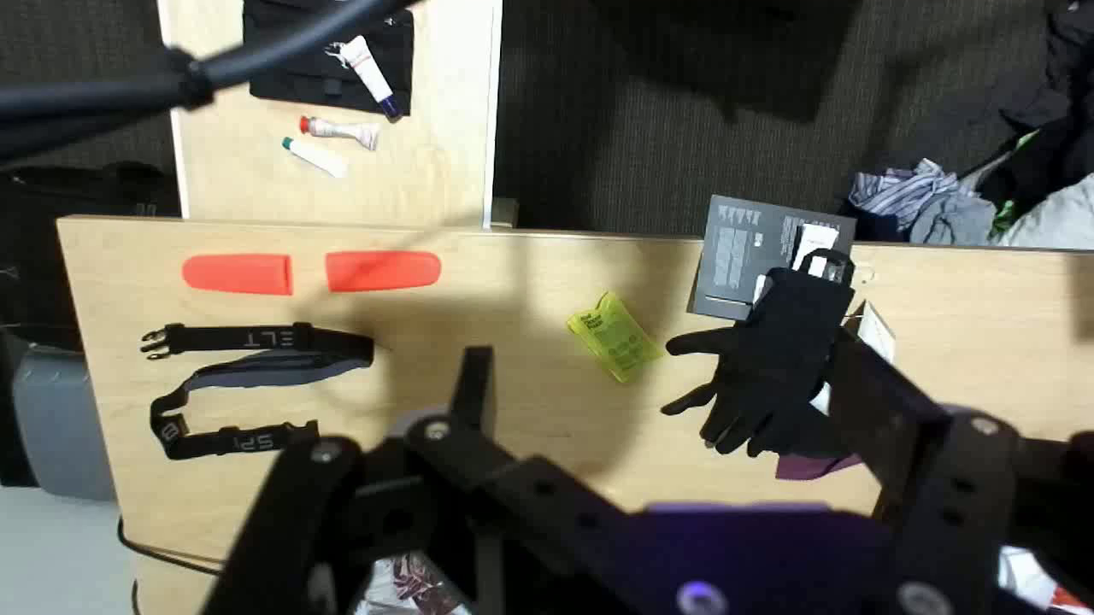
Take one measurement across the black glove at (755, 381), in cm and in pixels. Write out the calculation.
Actual size ≈ 16.9 cm
Opposite edges: (753, 456), (758, 302)
Size in the image = √((758 − 753)² + (456 − 302)²) = 154 px
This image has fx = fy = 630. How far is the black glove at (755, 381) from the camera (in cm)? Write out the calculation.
Depth = focal length × actual size ÷ size in the image = 630 × 16.9 ÷ 154 = 69.1 cm
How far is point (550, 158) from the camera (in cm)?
139.2
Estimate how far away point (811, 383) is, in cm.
65.2
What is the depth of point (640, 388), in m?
0.721
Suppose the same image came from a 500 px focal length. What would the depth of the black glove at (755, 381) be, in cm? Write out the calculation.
Depth = focal length × actual size ÷ size in the image = 500 × 16.9 ÷ 154 = 54.9 cm
